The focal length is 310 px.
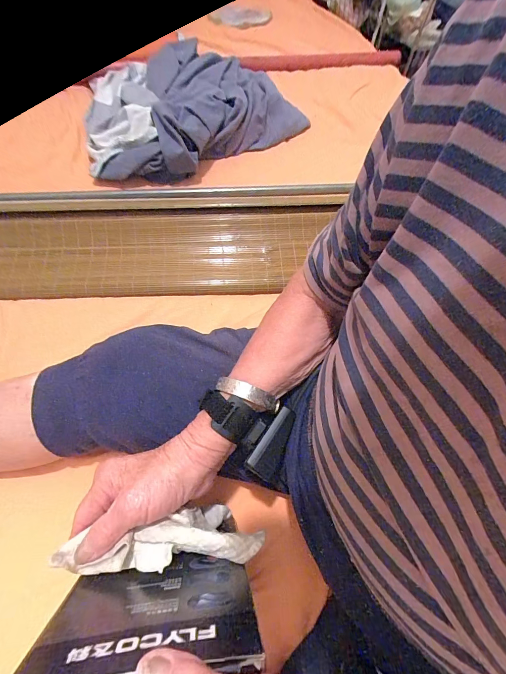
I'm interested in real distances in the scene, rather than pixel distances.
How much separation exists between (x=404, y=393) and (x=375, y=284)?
7.2 centimetres

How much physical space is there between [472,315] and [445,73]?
13.1 cm

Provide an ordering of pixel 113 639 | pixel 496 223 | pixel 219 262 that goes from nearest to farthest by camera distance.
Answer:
pixel 496 223 → pixel 113 639 → pixel 219 262

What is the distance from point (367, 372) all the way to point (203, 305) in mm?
348

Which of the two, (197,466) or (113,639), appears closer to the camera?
(113,639)

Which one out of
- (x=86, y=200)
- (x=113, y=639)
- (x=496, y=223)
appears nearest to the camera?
(x=496, y=223)

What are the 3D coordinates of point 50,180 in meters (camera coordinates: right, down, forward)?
(-0.472, -0.365, 0.720)

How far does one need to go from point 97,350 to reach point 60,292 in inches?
8.98

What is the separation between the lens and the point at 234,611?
0.206m

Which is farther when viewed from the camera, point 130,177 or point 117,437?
point 130,177

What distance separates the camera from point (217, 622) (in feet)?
0.645

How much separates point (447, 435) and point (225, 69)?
0.901 m

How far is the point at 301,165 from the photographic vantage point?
84.0 cm

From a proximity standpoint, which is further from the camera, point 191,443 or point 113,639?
point 191,443

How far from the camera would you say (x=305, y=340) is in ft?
1.008

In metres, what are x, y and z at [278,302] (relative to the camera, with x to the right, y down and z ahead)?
(0.027, -0.037, 0.328)

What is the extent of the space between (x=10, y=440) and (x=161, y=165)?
56.2 centimetres

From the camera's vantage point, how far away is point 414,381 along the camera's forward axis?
0.570 feet

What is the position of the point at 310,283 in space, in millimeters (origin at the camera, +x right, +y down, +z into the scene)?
(57, -53, 309)

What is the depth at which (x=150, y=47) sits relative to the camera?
2.728 feet

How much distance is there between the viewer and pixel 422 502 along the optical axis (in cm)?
17.0

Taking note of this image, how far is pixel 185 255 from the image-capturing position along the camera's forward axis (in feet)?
1.761

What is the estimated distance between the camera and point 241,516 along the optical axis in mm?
368
